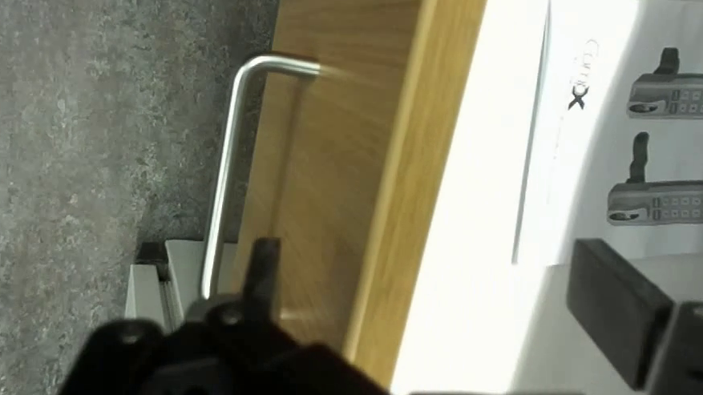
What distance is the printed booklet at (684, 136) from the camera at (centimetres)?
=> approx. 35.3 centimetres
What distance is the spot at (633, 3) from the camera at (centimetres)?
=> approx. 31.1 centimetres
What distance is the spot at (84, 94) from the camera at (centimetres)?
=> approx. 90.0 centimetres
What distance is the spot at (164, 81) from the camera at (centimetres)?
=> approx. 93.6 centimetres
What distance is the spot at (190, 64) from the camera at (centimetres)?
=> approx. 94.2 centimetres
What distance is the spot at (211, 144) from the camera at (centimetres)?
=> approx. 98.9 centimetres
